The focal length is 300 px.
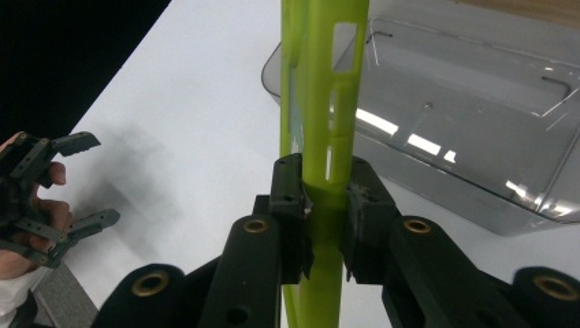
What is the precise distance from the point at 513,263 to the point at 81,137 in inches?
16.72

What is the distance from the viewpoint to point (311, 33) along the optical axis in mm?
73

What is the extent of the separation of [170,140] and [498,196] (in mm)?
350

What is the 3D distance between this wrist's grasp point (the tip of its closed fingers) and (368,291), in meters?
0.186

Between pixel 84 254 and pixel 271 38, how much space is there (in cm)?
36.3

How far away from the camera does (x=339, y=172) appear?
0.084m

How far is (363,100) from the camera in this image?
1.017ft

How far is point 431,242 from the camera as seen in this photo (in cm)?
6.6

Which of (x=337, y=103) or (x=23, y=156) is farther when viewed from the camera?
(x=23, y=156)

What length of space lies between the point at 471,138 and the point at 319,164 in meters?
0.241

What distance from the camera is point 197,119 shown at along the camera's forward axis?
1.242 feet

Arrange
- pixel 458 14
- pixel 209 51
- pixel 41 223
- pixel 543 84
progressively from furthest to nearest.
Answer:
pixel 209 51
pixel 458 14
pixel 41 223
pixel 543 84

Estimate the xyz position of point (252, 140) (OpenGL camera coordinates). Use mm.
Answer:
(-42, 28, -342)

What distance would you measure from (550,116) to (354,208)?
0.271m

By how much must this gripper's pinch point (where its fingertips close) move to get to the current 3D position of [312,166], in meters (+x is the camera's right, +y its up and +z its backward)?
(-0.002, 0.008, 0.028)

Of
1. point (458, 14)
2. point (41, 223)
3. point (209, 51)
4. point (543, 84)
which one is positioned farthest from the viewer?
point (209, 51)

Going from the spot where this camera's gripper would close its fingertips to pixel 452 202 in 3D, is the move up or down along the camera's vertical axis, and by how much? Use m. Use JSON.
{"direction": "down", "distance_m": 0.022}

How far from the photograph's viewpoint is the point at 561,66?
0.258m

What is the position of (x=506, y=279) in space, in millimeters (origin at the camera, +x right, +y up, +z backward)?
(168, -88, -226)

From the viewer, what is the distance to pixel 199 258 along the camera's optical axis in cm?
31.8

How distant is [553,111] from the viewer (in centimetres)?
25.0

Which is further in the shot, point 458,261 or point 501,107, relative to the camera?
point 501,107

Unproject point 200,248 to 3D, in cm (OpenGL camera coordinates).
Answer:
(-9.6, -9.1, -32.1)

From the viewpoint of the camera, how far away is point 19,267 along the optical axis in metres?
0.304

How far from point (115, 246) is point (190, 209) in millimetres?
111

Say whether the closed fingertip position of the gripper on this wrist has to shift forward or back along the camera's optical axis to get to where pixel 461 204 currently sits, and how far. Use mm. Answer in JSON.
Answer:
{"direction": "forward", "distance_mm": 111}

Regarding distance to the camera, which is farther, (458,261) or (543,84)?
(543,84)
